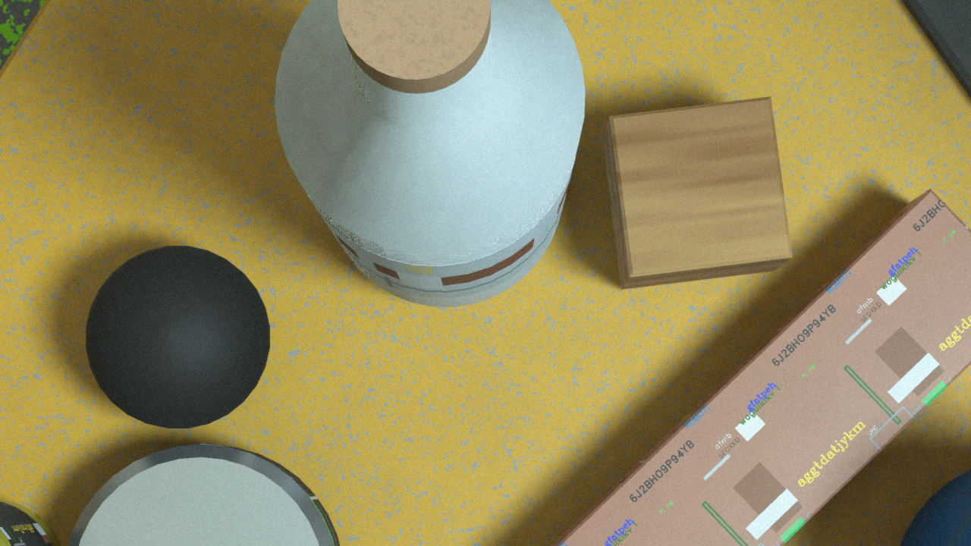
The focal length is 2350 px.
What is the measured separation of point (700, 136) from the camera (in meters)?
0.71

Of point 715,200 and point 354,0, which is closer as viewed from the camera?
point 354,0

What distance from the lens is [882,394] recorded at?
0.72 meters

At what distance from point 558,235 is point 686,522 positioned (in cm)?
10.5

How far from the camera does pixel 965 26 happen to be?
754 millimetres

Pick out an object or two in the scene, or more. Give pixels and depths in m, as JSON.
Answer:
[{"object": "ball", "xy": [177, 337], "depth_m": 0.699}, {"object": "bottle", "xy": [434, 136], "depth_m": 0.524}]

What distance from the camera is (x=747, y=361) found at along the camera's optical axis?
72.8 centimetres

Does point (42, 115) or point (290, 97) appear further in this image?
point (42, 115)

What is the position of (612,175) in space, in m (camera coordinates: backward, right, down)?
(-0.731, 0.040, -0.030)

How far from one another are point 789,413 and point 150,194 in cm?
21.7

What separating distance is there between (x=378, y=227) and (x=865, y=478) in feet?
0.82

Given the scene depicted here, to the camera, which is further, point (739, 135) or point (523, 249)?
point (739, 135)

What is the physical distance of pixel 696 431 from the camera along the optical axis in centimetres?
71.6

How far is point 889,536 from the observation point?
29.51 inches

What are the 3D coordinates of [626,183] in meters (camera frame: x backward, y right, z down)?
(-0.710, 0.043, -0.027)

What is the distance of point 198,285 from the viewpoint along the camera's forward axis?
706 mm

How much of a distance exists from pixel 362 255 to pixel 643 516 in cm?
13.5

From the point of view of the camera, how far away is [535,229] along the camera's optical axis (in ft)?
2.04
